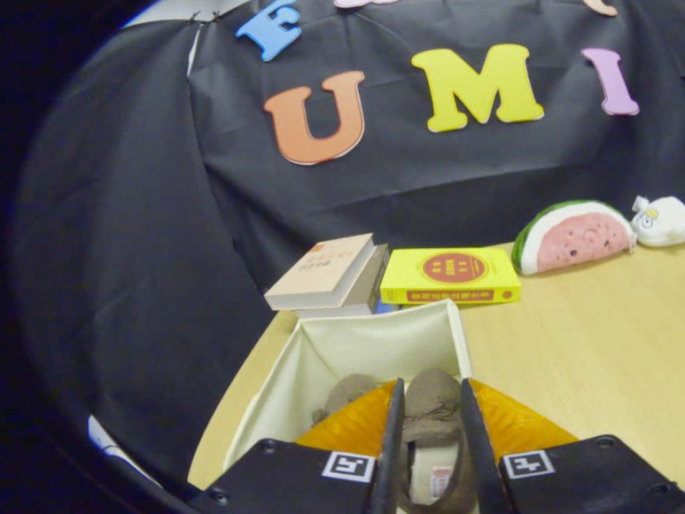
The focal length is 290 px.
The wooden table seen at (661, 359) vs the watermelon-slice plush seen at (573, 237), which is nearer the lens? the wooden table
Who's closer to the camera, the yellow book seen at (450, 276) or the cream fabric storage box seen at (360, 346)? the cream fabric storage box
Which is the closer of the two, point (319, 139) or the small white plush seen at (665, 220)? the small white plush seen at (665, 220)
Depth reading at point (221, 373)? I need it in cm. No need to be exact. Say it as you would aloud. eighty-six centimetres
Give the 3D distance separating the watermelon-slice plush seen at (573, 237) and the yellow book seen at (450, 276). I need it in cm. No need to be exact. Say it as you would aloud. twenty-seven centimetres
